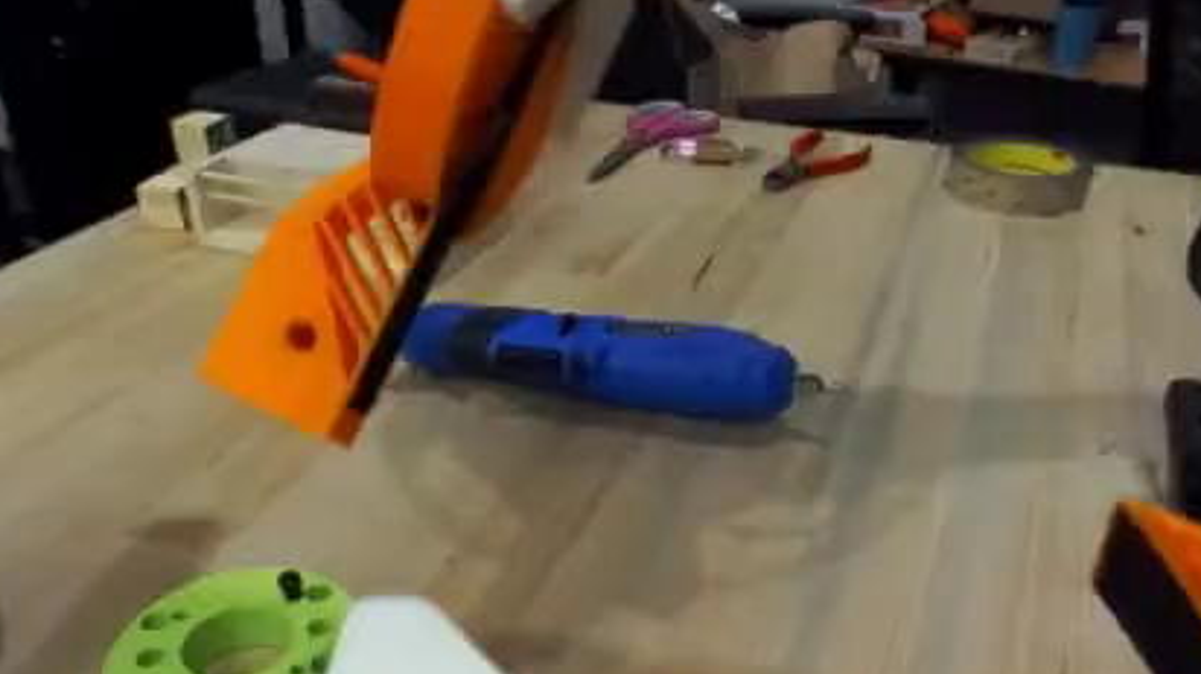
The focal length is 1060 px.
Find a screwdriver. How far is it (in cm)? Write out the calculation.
Position in the image: (669, 369)
Edge pixels: (610, 404), (620, 320)
Span in the image = √((620 − 610)² + (404 − 320)²) = 85 px
Physical span ≈ 4.2 cm
Distance from the camera = focal length × physical span / span in the image = 1060 × 4.2 / 85 = 52.4 cm
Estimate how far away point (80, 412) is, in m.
0.54
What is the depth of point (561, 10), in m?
0.26
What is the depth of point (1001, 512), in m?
0.48
